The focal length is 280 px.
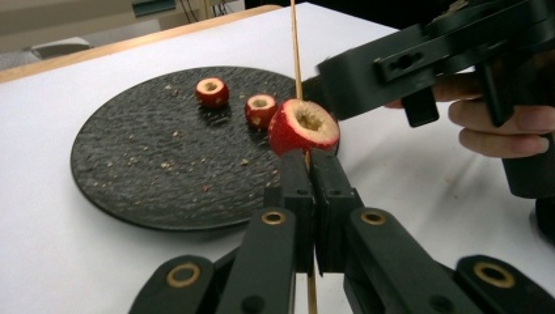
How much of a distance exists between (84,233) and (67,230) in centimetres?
1.2

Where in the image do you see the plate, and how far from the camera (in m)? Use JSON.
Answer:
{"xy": [143, 157], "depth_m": 0.218}

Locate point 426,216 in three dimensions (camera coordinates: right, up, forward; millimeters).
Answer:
(106, -42, 199)

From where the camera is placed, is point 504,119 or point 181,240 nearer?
point 504,119

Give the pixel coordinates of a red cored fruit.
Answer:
(301,126)

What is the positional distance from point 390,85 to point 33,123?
12.48 inches

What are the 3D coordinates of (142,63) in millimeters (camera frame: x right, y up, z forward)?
(-174, 121, 366)

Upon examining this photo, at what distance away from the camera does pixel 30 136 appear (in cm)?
25.3

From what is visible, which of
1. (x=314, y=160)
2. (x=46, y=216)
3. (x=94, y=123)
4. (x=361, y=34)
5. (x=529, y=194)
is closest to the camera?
(x=314, y=160)

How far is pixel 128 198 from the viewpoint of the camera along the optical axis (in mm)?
183

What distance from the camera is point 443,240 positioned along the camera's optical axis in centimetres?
18.5

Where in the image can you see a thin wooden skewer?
[295,45]

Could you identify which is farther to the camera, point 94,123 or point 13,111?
point 13,111

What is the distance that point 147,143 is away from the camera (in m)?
0.23

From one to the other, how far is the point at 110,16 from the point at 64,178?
1.32 meters

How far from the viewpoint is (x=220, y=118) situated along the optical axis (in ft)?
0.86

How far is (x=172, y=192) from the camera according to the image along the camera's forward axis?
19.3 centimetres

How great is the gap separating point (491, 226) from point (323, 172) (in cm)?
17.3

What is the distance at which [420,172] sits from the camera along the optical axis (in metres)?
0.23

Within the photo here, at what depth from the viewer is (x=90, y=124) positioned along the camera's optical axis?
0.23 metres
